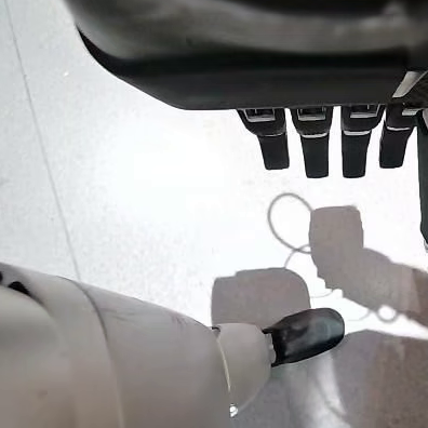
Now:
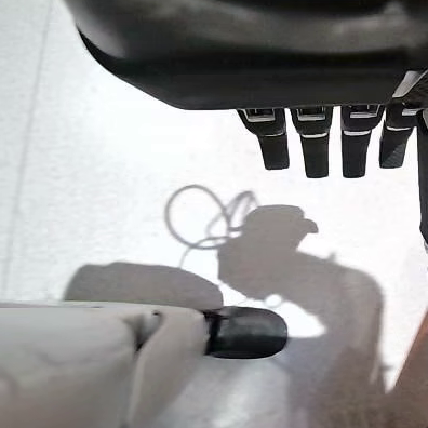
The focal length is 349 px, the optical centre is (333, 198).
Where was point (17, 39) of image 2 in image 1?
[29, 174]
